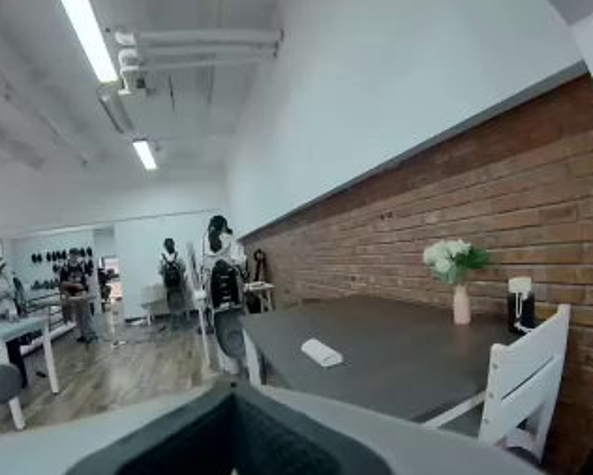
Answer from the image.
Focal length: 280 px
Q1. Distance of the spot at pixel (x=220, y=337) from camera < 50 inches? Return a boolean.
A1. false

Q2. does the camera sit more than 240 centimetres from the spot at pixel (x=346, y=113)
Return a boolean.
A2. false

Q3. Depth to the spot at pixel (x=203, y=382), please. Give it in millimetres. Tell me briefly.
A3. The distance between the lens and the spot at pixel (x=203, y=382) is 2251 millimetres.

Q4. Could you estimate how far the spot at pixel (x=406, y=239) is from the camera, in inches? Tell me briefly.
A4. The spot at pixel (x=406, y=239) is at a depth of 55 inches.

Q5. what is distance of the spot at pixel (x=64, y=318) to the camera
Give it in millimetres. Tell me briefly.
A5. The range from the camera to the spot at pixel (x=64, y=318) is 3938 millimetres.

